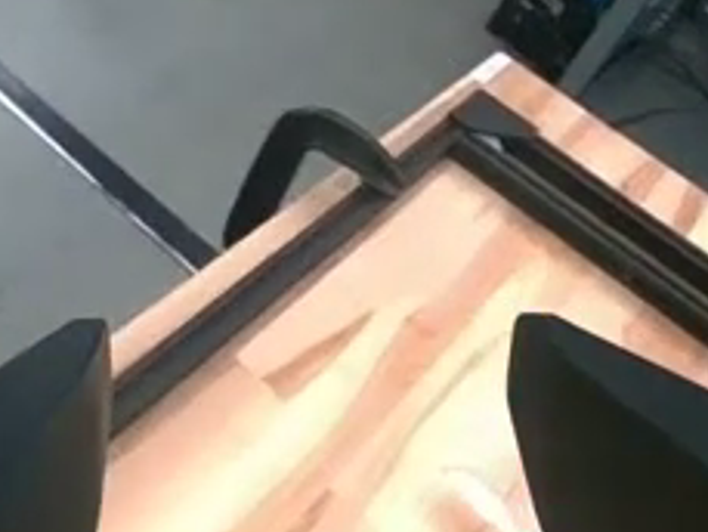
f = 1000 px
How far does point <452, 4> lie from the point of view of this shot in centimetres?
285 cm.
Check which of point <316, 72> and point <585, 248> is farther from the camera.
Point <316, 72> is further away.
closer one? point <684, 125> / point <174, 344>
That's point <174, 344>.
Point <60, 26> and point <452, 4>: distance in centimetres?
They're about 119 cm apart.
Estimate depth: point <60, 26>. Measure in centimetres.
Roughly 213 cm from the viewpoint.
